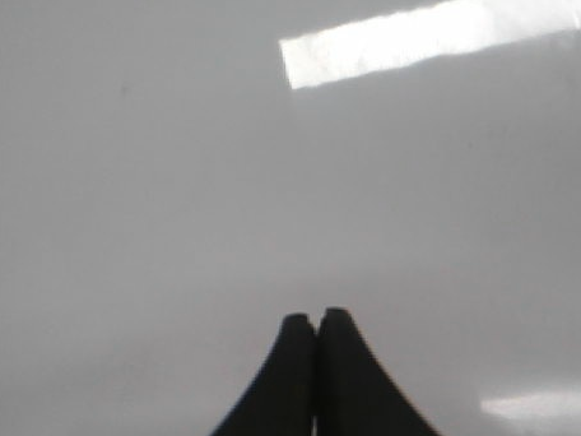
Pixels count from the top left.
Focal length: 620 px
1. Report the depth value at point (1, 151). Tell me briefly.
I'd estimate 29.1 cm.
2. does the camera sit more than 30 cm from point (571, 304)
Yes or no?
No.
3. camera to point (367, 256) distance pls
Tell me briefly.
Around 24.1 cm.
